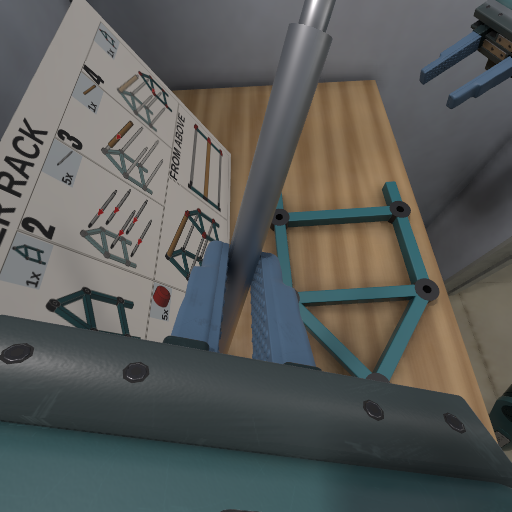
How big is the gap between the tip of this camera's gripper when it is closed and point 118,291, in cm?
18.3

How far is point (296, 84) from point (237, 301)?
10.1 centimetres

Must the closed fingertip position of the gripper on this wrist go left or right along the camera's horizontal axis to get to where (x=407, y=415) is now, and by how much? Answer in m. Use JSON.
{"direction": "right", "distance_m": 0.042}

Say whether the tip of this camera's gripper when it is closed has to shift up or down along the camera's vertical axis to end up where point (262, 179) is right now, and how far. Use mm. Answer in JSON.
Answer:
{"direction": "up", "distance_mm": 35}

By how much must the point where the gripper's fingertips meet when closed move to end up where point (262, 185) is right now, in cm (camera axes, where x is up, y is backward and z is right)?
(3.3, 3.3, 1.1)

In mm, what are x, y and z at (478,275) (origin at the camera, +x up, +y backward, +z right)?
(-73, -1072, 831)

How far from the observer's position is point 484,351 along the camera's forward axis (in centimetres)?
115.7

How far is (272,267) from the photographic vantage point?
0.14m

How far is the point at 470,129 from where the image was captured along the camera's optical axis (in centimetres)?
80.6

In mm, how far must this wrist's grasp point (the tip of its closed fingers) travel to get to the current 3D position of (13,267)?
183

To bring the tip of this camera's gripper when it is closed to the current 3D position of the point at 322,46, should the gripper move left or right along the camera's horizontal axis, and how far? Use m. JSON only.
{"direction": "right", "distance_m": 0.031}

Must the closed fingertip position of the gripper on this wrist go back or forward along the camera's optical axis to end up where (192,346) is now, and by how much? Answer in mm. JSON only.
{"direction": "back", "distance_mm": 76}

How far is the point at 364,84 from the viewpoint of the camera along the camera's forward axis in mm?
653

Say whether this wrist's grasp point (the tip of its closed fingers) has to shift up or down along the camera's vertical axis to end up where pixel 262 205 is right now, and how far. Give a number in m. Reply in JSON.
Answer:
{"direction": "up", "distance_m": 0.025}

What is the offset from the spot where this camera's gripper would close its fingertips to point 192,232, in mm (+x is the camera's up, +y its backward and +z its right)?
(37, -250, -81)

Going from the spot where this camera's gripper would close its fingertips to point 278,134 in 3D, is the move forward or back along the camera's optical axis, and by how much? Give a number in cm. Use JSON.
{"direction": "back", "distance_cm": 4.3}

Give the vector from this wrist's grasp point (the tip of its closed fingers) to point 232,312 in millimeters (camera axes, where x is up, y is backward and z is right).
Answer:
(-27, -2, -4)

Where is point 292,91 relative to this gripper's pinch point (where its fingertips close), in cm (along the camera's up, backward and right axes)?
(6.2, 5.1, 2.1)

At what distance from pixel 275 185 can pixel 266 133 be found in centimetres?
2.0
